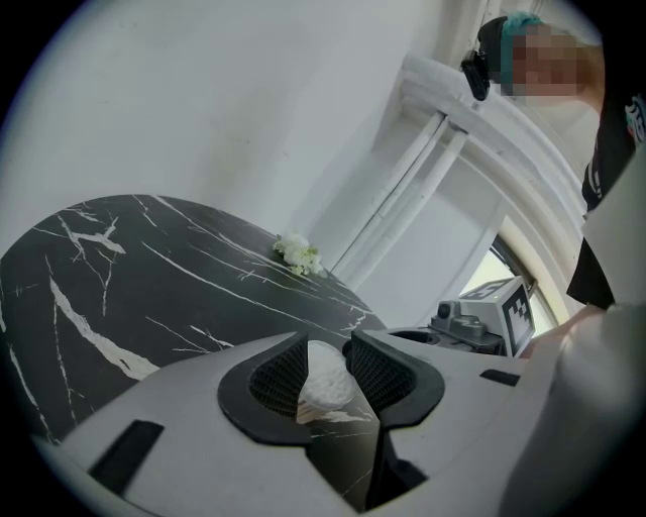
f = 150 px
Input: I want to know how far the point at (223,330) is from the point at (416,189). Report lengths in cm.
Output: approx. 99.8 centimeters
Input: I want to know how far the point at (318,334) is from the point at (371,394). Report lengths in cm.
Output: approx. 18.8 centimeters
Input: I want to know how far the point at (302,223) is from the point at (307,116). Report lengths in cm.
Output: approx. 56.4 centimeters
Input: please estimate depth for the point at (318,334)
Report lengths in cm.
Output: approx. 24.9 centimeters
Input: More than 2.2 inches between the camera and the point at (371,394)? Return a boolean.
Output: true
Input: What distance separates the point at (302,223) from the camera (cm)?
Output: approx. 90.1 centimeters
